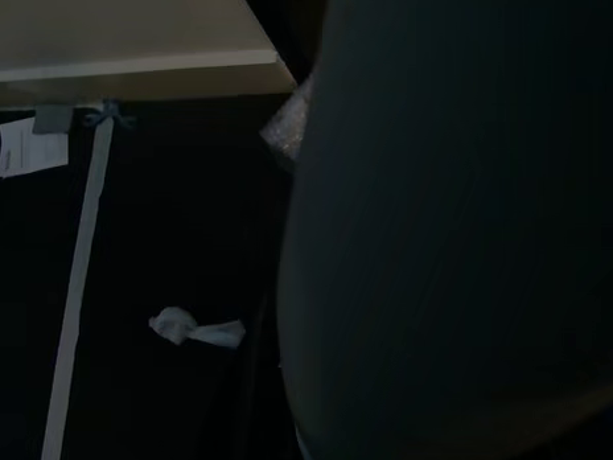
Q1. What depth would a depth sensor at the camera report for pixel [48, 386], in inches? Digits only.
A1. 30.7

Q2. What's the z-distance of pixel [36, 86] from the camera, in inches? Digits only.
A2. 32.2

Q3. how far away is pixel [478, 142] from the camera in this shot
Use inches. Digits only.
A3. 1.6

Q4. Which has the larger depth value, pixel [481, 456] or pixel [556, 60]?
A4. pixel [481, 456]

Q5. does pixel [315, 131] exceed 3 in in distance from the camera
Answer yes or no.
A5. No.

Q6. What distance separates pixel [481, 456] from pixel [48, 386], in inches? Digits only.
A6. 33.1

